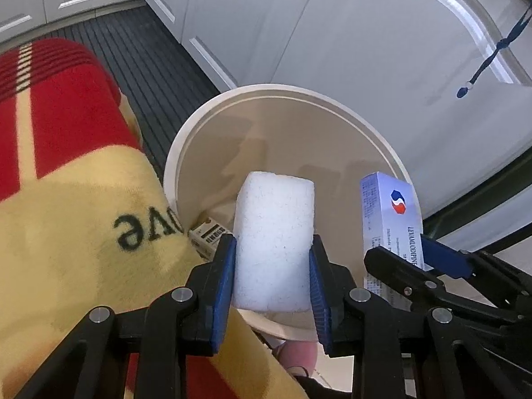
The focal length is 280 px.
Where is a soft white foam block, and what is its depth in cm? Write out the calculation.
Position in the image: (274, 207)
Opposite edges: (272, 311), (274, 174)
Size in the image = √((274 - 272)² + (311 - 174)²) = 137 px
Actual size ≈ 5.6 cm
Distance = focal length · actual size / size in the image = 280 · 5.6 / 137 = 11.4 cm
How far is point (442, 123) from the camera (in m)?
0.366
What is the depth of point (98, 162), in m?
0.125
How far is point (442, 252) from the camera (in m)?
0.171
